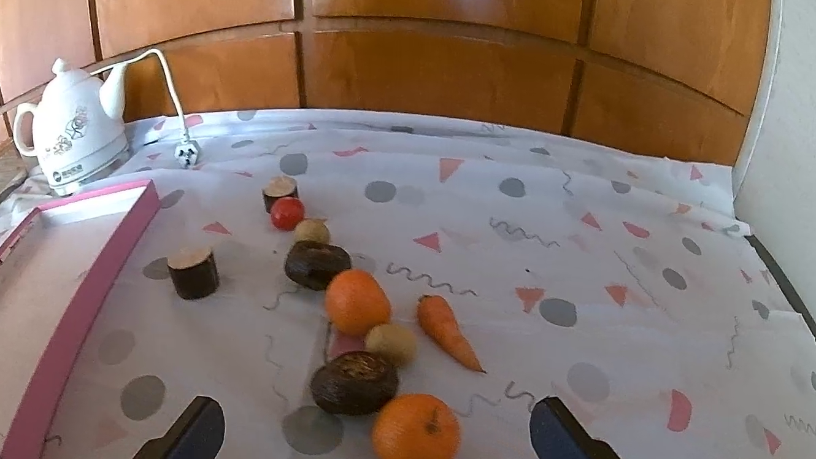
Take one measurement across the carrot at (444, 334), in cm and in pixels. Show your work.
True span ≈ 5.0 cm
Edges: (424, 295), (461, 366)
Apparent span = sqrt((461 - 424)^2 + (366 - 295)^2) = 80 px
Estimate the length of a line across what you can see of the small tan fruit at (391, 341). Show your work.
True span ≈ 2.9 cm
Edges: (368, 330), (416, 354)
Apparent span = sqrt((416 - 368)^2 + (354 - 330)^2) = 54 px
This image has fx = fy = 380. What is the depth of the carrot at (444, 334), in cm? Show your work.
Depth = focal length * true span / apparent span = 380 * 5.0 / 80 = 23.8 cm
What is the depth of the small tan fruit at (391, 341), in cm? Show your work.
Depth = focal length * true span / apparent span = 380 * 2.9 / 54 = 20.4 cm
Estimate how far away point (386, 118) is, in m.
0.485
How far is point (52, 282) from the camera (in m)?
0.249
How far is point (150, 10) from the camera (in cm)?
38.7
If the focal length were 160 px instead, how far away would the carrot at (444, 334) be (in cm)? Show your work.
Depth = focal length * true span / apparent span = 160 * 5.0 / 80 = 10.0 cm
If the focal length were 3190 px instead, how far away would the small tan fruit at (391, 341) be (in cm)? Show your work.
Depth = focal length * true span / apparent span = 3190 * 2.9 / 54 = 171.3 cm
